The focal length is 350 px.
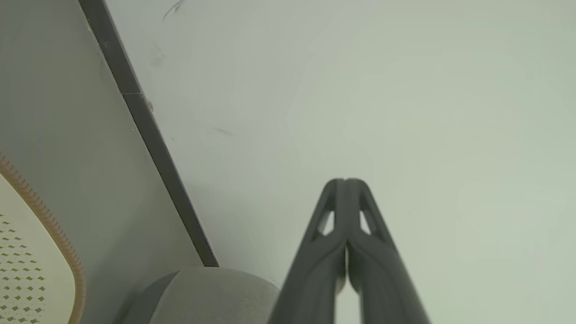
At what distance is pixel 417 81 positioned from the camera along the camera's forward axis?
478 mm

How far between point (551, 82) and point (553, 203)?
213mm

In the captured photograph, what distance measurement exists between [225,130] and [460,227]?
441 millimetres

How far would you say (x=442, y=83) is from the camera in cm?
46.8

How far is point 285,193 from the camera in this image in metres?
0.640

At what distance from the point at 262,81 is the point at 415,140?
0.253 metres

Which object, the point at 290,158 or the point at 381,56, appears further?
the point at 290,158

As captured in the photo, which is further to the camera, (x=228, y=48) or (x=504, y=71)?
(x=228, y=48)

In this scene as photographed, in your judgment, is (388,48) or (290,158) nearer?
(388,48)

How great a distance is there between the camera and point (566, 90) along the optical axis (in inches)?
16.73

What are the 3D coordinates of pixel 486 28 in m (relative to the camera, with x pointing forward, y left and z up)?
(0.421, -0.260, 0.178)

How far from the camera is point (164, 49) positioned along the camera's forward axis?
572mm

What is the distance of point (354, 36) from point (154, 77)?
329mm

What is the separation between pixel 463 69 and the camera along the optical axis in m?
0.452

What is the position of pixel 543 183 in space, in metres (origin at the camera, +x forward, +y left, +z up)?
(0.496, -0.407, -0.034)

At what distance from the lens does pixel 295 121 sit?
564 millimetres

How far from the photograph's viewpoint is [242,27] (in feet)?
1.697

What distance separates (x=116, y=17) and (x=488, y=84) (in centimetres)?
56.3

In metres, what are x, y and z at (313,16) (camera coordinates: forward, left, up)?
(0.482, -0.035, 0.201)

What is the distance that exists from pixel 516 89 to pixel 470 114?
7.0 centimetres

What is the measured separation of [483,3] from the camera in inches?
16.16
